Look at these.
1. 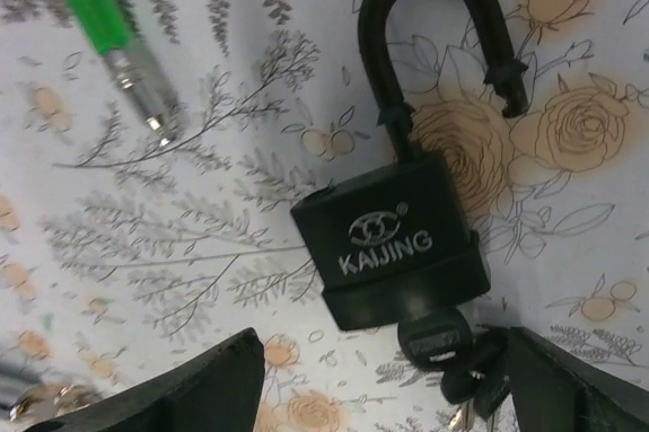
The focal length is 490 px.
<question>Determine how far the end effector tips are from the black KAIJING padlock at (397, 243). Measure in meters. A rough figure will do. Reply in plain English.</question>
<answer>Measured at the fingertips, my distance to the black KAIJING padlock at (397, 243) is 0.03 m.</answer>
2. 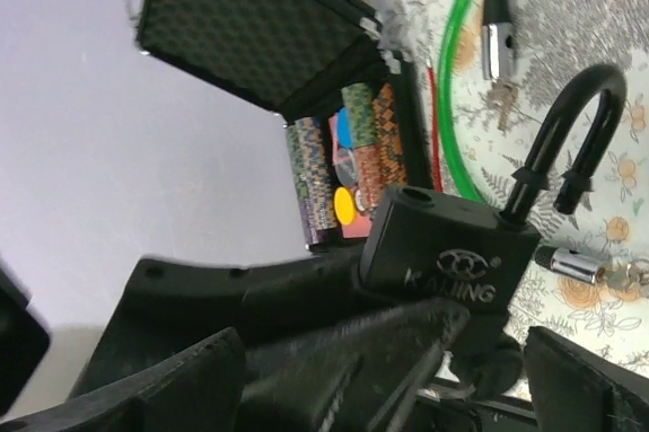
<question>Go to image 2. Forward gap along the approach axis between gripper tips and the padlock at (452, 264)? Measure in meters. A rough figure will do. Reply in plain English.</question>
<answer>The along-axis distance from the fingertips to the padlock at (452, 264) works out to 0.02 m.</answer>
